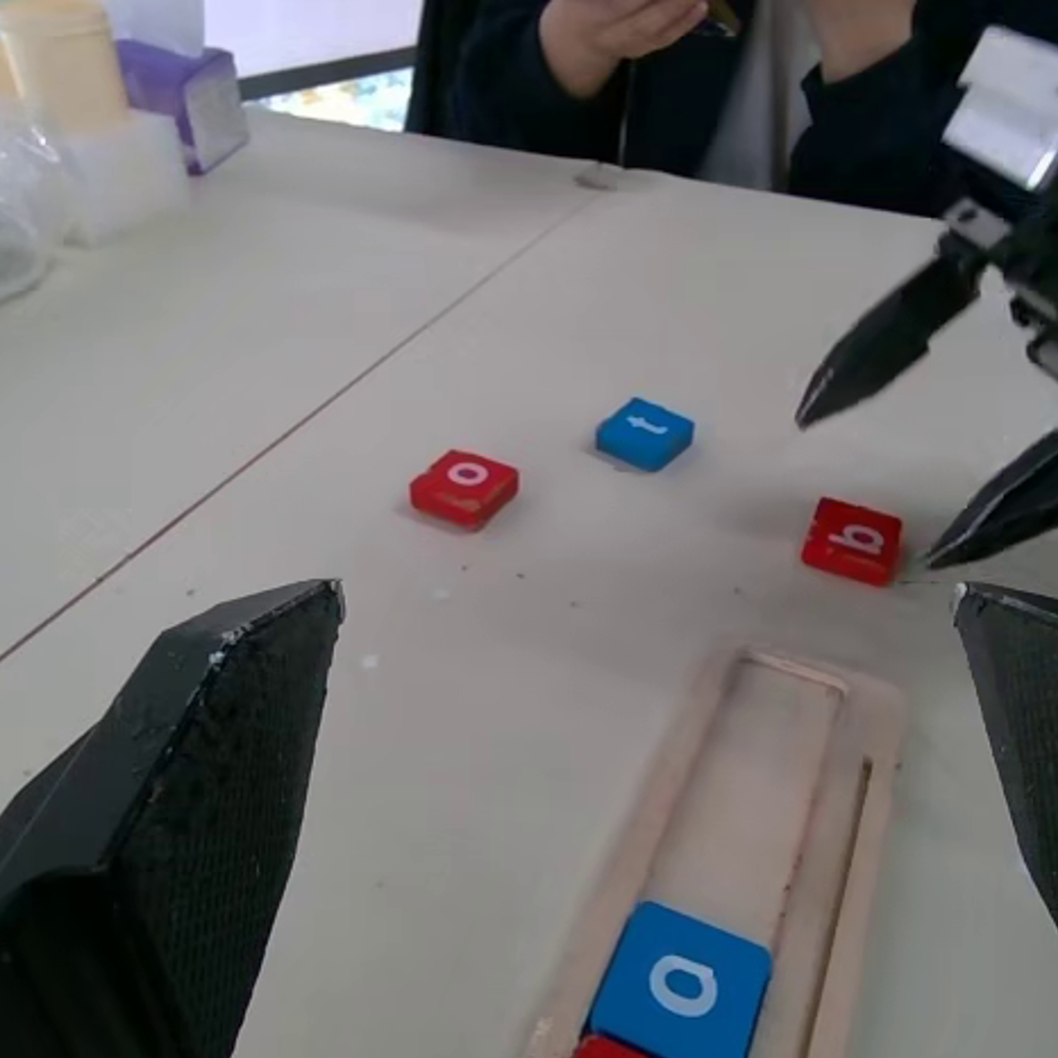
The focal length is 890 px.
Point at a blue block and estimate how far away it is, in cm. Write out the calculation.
Pixel: (682, 993)
Edge pixels: (612, 963), (754, 1023)
Size in pixels = √((754 - 612)² + (1023 - 963)²) = 154 px
True size ≈ 3.0 cm
Depth = focal length · true size / size in pixels = 890 · 3.0 / 154 = 17.3 cm
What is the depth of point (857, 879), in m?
0.21
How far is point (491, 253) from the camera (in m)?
0.51
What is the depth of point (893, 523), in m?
0.31
